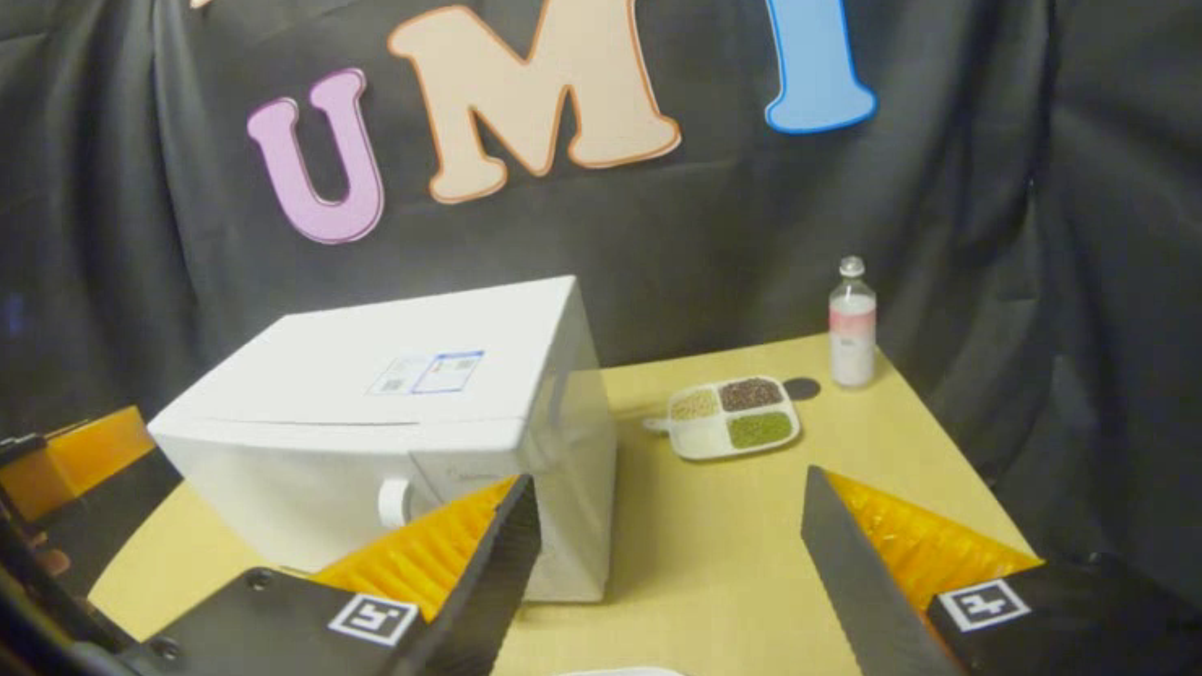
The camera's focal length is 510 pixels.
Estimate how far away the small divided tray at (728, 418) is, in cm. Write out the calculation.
True size ≈ 17.8 cm
Edge pixels: (656, 430), (794, 407)
Size in the image = √((794 − 656)² + (430 − 407)²) = 140 px
Distance from the camera = focal length × true size / size in the image = 510 × 17.8 / 140 = 64.8 cm
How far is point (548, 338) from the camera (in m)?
0.411
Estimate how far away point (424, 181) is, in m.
0.693
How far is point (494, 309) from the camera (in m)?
0.482
